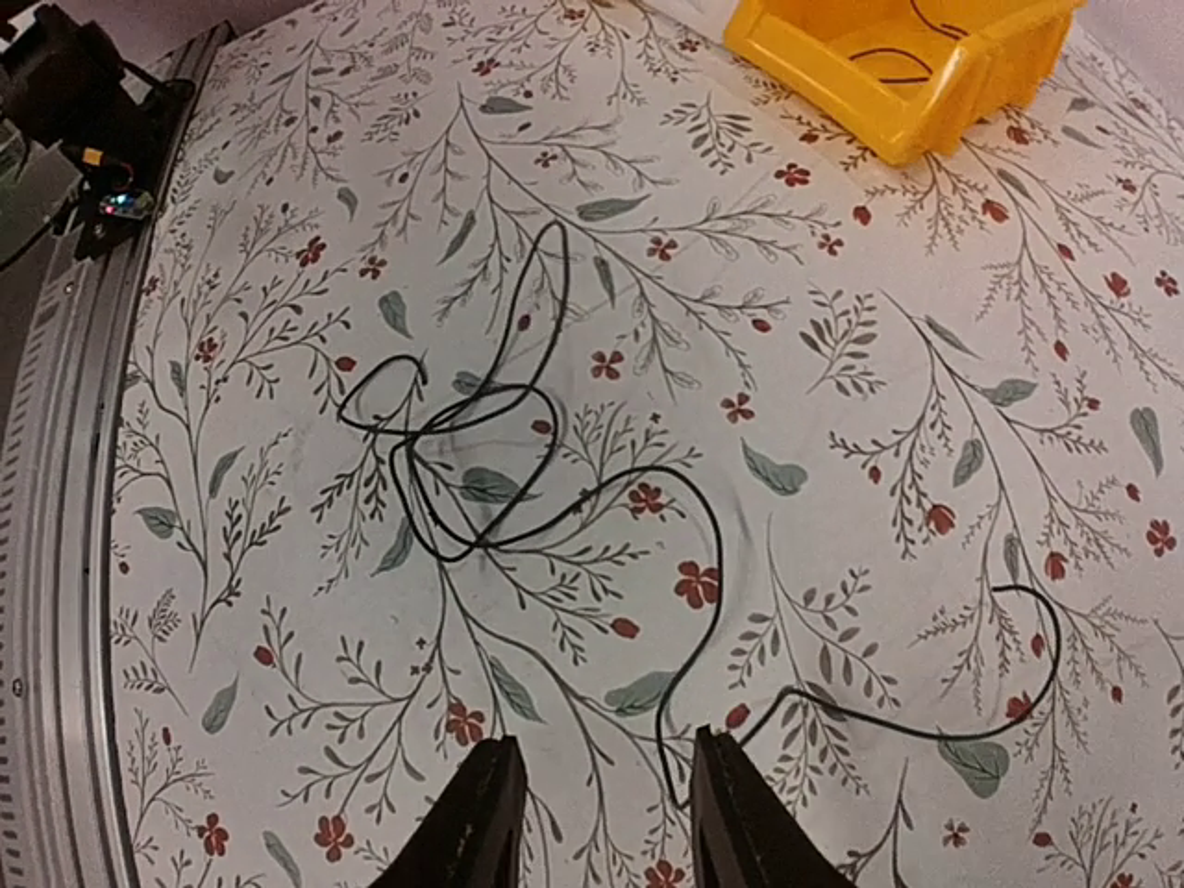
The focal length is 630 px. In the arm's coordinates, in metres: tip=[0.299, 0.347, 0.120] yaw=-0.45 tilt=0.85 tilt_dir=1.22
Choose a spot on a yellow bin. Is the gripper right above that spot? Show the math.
Yellow bin: at (907, 73)
Where the gripper would land: (644, 727)
Error right in the picture ≈ 0.177 m
Error up in the picture ≈ 0.320 m
Picture right, in the arm's axes = (cos(yaw), sin(yaw)) = (cos(-0.45), sin(-0.45)) = (0.900, -0.435)
Picture up, in the arm's axes = (-sin(yaw), cos(yaw)) = (0.435, 0.900)
Move = error right × picture right + error up × picture up = 0.177 × (0.900, -0.435) + 0.320 × (0.435, 0.900) = (0.298, 0.211) m
Goal = tip + move = (0.299, 0.347) + (0.298, 0.211) = (0.597, 0.558) m
Length of the move = √(0.298² + 0.211²) = 0.365 m
Lined up (within 0.02 m)? 0.365 ≥ 0.02, so no
